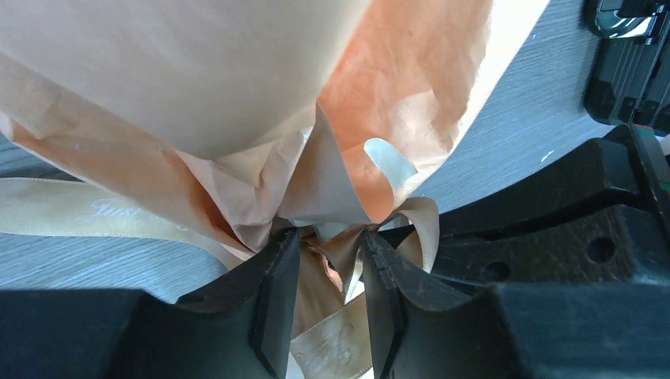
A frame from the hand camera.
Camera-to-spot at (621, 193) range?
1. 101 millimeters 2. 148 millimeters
1.
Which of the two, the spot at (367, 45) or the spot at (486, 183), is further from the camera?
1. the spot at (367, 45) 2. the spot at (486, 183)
2.
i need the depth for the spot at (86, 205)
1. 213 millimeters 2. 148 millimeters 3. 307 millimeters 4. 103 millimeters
2.
